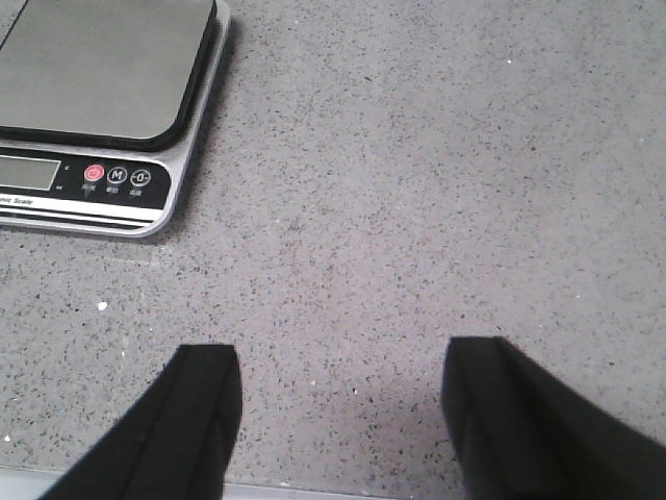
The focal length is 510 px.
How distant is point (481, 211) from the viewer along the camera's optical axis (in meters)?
0.32

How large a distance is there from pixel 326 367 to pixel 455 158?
0.16 metres

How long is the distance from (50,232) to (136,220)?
0.214 ft

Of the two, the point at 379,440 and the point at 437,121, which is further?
the point at 437,121

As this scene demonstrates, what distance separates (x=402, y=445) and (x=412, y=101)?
0.757ft

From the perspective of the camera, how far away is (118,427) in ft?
0.26

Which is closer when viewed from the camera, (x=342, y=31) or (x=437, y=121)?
(x=437, y=121)

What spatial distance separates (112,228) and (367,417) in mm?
178

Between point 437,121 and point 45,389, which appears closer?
point 45,389

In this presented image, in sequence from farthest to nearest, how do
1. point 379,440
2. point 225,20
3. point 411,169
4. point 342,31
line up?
1. point 342,31
2. point 225,20
3. point 411,169
4. point 379,440

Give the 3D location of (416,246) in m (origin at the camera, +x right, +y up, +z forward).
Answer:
(0.053, -0.005, 0.313)

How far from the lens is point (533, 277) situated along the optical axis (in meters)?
0.30

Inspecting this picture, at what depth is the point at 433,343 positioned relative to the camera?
11.21 inches

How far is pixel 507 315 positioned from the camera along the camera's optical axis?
0.29 meters

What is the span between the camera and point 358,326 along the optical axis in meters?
0.29

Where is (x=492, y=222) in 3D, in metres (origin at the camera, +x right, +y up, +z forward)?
(0.102, 0.010, 0.321)

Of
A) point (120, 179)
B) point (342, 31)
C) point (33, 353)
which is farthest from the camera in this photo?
point (342, 31)

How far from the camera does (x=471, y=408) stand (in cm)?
9.7

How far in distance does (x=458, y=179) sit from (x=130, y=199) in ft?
0.67

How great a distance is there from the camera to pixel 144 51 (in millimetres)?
343

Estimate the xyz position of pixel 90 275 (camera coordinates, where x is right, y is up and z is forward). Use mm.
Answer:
(-142, -22, 307)

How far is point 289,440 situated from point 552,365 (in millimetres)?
145

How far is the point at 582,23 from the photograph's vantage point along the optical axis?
40.5 centimetres
